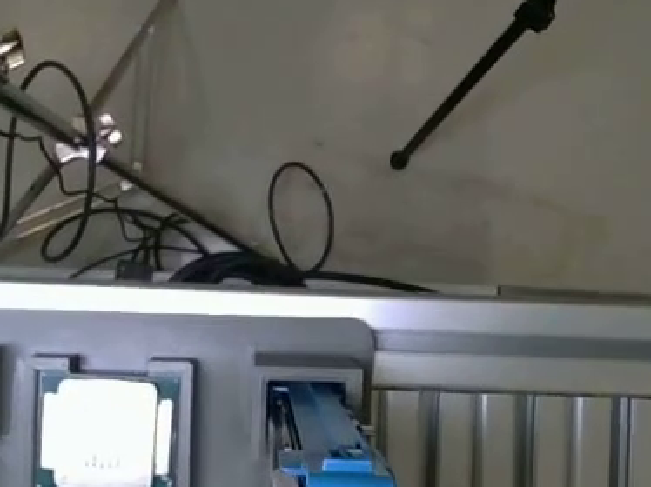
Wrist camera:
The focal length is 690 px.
the disk at (x=336, y=479)/the point at (x=568, y=246) farther from lens	the point at (x=568, y=246)
the point at (x=589, y=282) observed depth	1.155 meters
front-most of the point at (x=369, y=86), the point at (x=362, y=315)	the point at (x=362, y=315)
the point at (x=221, y=360) or the point at (x=286, y=100) farther away	the point at (x=286, y=100)
